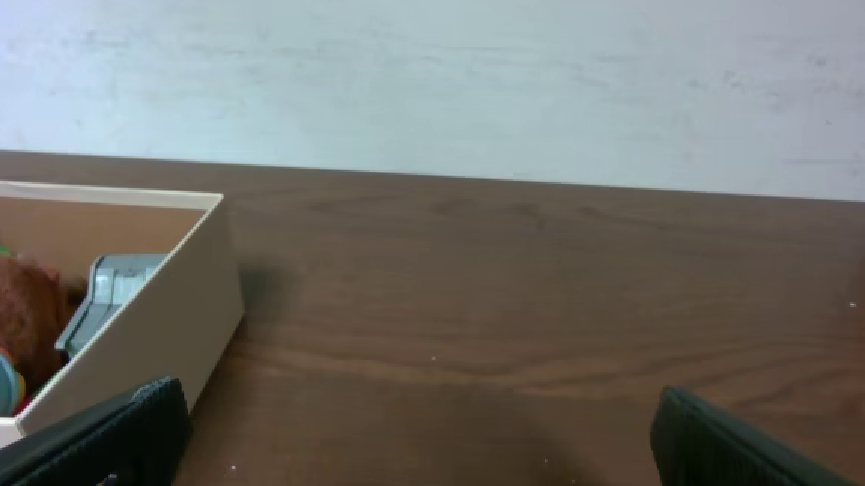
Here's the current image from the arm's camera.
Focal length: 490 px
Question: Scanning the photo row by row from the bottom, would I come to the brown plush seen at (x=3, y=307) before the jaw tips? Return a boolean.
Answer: False

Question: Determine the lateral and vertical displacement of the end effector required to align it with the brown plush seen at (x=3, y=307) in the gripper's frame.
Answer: Left 0.227 metres; down 0.072 metres

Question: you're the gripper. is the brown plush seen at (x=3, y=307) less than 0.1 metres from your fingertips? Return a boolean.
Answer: False

